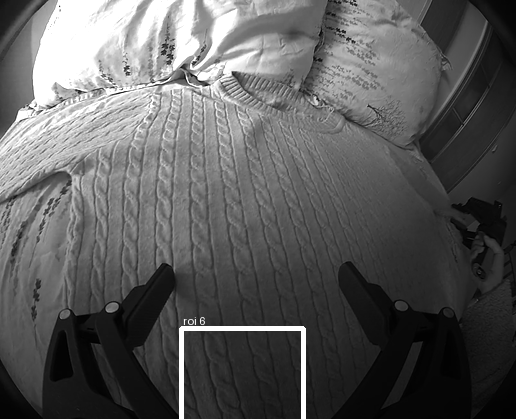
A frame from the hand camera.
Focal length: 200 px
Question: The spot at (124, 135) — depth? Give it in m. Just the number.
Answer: 0.157

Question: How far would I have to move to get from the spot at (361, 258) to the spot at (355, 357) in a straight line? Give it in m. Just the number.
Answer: 0.092

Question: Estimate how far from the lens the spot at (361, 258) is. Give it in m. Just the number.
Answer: 0.164

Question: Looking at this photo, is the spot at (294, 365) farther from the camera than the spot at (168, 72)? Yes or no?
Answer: No

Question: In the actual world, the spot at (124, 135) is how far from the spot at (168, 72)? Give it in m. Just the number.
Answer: 0.139

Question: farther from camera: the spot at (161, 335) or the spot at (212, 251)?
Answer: spot at (212, 251)

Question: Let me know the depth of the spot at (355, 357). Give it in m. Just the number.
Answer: 0.109

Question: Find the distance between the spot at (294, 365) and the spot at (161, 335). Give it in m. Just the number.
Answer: 0.086

